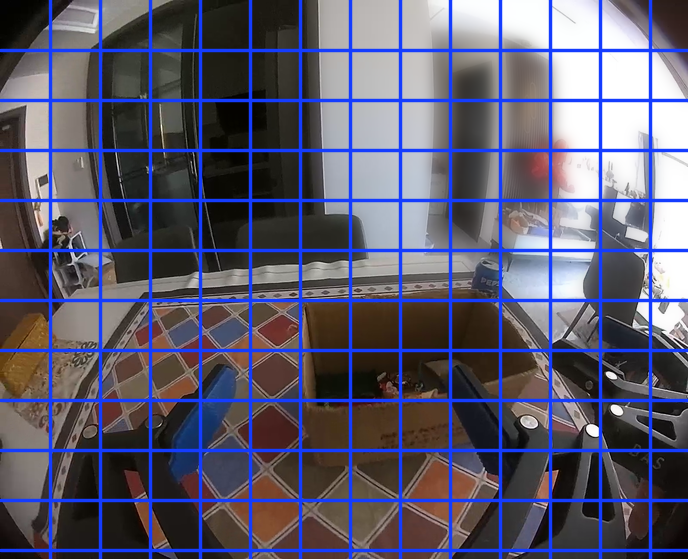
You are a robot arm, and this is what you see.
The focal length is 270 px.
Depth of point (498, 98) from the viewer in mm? around 1660 mm
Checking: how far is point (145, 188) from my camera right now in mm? around 1262 mm
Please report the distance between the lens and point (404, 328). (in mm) around 331 mm
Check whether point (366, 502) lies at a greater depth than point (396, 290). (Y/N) N
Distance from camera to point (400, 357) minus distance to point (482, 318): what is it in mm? around 56 mm
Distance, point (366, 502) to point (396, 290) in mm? around 448 mm
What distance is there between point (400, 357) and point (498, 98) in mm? around 2725 mm
